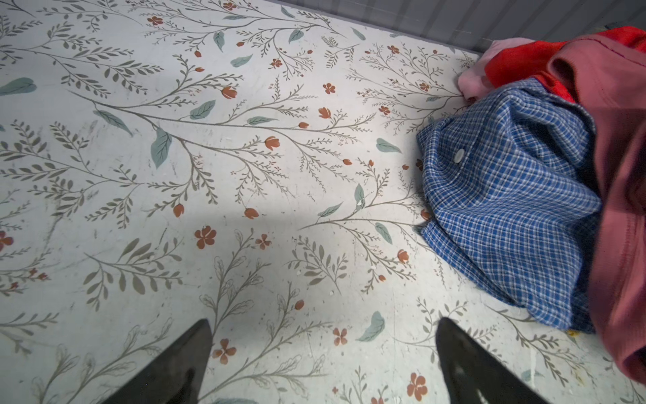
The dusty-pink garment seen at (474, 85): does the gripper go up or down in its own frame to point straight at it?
up
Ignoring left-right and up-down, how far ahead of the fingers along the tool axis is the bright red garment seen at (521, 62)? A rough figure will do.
~25 centimeters
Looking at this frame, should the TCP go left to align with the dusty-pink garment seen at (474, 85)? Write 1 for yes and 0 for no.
0
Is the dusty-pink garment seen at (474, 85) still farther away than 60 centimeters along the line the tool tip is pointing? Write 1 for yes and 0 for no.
0
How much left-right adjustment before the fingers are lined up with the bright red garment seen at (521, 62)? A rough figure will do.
25 centimeters to the right
